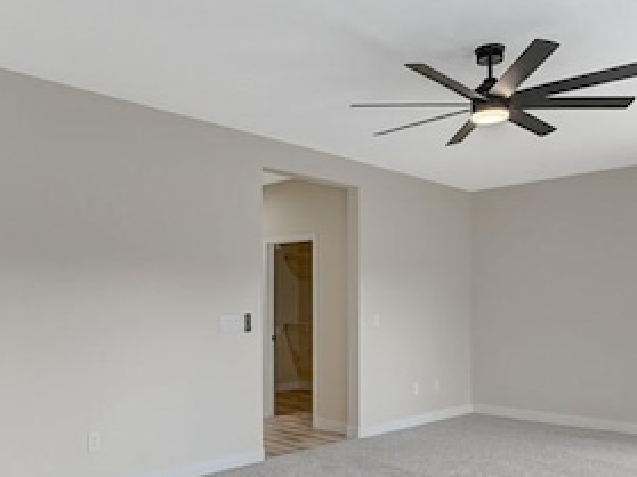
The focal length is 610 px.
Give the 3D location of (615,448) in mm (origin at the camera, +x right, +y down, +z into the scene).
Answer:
(2674, 1920, 5471)

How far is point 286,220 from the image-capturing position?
23.4ft

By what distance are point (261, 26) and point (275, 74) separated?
0.62m

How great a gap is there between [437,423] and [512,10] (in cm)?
470

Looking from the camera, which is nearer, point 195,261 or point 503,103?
point 503,103

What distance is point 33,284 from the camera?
3.71m

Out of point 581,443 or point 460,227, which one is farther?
point 460,227

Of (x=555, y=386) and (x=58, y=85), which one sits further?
(x=555, y=386)

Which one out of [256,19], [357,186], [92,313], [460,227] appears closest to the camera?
[256,19]

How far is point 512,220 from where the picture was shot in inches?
288

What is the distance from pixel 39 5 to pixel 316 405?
4753mm

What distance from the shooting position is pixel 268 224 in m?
7.38

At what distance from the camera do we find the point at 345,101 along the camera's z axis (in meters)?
4.40

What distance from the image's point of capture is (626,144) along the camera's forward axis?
565 cm

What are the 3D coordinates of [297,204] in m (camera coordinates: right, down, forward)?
(-0.25, -0.36, 6.98)

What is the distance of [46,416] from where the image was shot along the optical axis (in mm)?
3665

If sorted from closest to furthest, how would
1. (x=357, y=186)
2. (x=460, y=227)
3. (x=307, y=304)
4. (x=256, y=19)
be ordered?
1. (x=256, y=19)
2. (x=357, y=186)
3. (x=460, y=227)
4. (x=307, y=304)

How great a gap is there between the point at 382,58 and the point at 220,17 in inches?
38.9

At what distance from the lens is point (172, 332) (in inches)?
175

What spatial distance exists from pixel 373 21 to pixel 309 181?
120 inches

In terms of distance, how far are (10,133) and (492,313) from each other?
18.3ft

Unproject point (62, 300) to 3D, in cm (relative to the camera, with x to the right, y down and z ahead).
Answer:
(-166, 41, 384)

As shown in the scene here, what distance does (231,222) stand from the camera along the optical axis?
16.3 feet
